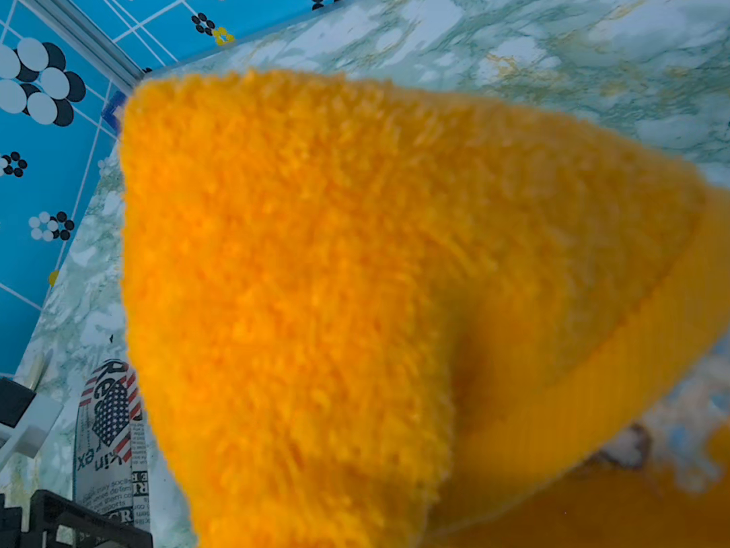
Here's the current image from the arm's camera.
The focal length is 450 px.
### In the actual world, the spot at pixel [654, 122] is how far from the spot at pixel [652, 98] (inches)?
0.7 inches

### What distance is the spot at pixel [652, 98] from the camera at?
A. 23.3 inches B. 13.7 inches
B

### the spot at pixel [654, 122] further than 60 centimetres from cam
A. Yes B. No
B

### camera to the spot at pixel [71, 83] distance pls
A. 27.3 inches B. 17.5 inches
A

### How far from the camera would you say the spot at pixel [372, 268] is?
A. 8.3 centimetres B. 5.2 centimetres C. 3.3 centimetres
B

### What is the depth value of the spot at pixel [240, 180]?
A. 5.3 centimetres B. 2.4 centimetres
A

